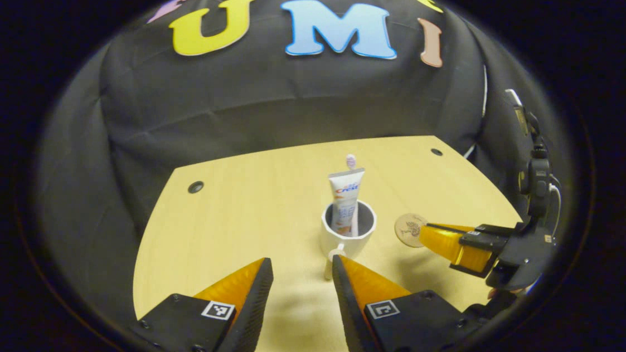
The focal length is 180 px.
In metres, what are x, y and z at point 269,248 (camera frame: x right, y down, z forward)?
(-0.086, 0.163, 0.319)

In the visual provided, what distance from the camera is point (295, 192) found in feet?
1.496

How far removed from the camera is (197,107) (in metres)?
0.522

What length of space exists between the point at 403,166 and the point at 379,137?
0.791 feet

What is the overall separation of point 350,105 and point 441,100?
52.1 centimetres

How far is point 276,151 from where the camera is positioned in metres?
0.632

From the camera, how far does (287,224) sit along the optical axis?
0.371 metres

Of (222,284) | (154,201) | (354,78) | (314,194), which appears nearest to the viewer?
(222,284)

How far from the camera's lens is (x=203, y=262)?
273 millimetres

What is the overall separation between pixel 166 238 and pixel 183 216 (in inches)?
3.51

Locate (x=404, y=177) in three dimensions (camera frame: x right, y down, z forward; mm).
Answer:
(295, 2, 513)

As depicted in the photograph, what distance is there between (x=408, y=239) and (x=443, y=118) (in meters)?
0.803

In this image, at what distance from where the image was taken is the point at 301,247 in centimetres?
32.3

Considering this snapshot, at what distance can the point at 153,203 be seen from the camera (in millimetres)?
692

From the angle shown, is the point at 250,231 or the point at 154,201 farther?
the point at 154,201

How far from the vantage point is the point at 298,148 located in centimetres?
64.9

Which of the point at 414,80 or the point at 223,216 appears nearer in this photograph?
the point at 223,216

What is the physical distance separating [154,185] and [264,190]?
2.489ft

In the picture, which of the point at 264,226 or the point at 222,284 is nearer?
the point at 222,284

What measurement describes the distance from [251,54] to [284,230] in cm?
63.6

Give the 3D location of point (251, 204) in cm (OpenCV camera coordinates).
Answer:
(-15.3, 8.0, 41.9)

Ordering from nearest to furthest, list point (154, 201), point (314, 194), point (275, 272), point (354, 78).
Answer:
point (275, 272)
point (314, 194)
point (354, 78)
point (154, 201)

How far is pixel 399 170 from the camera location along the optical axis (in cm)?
54.3
